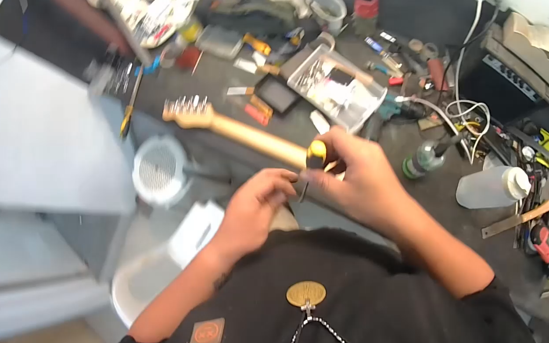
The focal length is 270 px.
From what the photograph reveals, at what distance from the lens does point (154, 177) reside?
1.14 m

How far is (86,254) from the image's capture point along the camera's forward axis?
4.883 feet

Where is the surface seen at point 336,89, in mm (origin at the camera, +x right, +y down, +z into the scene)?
(165, -218, 678)

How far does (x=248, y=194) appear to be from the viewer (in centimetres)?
38.0

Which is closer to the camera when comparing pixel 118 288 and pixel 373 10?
pixel 373 10

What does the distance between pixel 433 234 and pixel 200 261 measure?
323 mm

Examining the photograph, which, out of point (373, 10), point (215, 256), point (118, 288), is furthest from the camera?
point (118, 288)

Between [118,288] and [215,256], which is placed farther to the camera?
[118,288]

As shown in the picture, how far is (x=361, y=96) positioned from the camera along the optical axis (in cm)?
67.1

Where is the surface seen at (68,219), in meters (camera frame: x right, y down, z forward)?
(-1.577, 0.353, 1.600)

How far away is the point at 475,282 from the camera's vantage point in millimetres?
282

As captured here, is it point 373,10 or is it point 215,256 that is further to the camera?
point 373,10

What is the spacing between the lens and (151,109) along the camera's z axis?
1193 mm

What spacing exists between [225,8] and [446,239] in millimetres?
750

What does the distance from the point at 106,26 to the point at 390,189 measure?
106.3 centimetres

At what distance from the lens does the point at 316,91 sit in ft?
2.26

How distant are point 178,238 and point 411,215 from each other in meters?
1.03

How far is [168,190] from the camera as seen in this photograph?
3.705ft

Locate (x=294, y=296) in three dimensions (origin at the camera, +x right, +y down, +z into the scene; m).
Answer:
(0.023, 0.140, 0.279)

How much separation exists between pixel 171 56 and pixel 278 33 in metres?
0.38

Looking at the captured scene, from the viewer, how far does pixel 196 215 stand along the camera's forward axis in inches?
45.01

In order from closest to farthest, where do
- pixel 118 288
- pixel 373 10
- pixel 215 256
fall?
1. pixel 215 256
2. pixel 373 10
3. pixel 118 288

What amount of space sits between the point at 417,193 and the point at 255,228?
49.4cm
